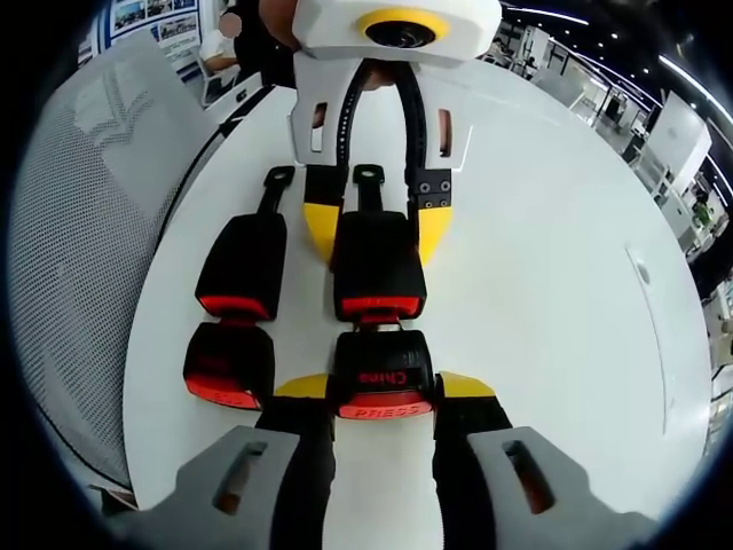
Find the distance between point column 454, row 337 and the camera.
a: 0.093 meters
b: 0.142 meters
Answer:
b
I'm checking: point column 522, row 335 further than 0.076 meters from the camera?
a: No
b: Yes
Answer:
b
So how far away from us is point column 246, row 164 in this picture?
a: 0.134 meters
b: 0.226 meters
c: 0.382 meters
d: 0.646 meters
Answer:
b
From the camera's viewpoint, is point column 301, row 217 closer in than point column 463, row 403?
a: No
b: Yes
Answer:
a
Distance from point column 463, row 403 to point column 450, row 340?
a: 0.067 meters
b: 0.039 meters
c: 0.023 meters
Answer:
a
